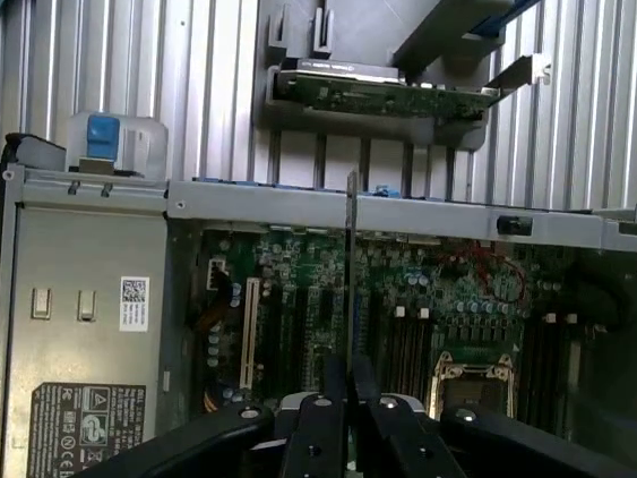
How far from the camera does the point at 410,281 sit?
37.3cm

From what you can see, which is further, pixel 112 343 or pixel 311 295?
pixel 311 295

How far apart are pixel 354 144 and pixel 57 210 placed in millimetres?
254

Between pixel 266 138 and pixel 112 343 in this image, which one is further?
pixel 266 138

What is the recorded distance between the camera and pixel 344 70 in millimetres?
306

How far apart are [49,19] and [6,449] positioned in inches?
12.55

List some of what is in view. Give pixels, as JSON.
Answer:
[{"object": "ram", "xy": [353, 257]}]

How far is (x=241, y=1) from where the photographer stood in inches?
14.69

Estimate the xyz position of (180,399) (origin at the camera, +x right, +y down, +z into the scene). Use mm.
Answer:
(-93, 108, 296)

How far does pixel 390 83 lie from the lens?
1.021 feet

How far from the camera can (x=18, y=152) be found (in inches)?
7.76

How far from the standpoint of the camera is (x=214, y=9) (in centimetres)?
37.0

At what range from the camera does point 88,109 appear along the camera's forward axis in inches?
13.95

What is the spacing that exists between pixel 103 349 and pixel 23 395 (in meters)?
0.041

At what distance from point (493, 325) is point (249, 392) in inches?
8.58

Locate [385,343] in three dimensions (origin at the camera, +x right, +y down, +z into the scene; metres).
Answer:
(0.056, 0.089, 0.377)

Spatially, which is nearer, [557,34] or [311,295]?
[311,295]

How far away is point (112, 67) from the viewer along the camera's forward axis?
1.170 ft
